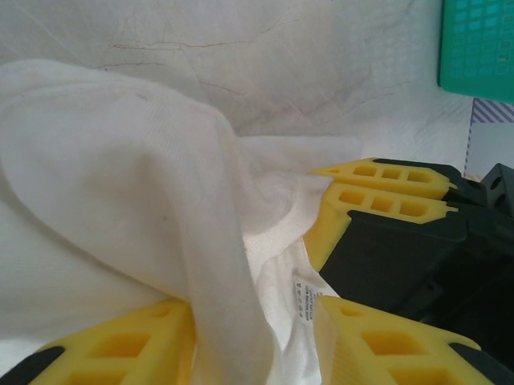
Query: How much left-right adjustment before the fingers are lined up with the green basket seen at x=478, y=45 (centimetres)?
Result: 22 cm to the right
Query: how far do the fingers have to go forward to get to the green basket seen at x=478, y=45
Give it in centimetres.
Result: About 26 cm
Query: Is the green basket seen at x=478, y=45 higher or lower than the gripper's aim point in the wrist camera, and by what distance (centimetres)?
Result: 7 cm up
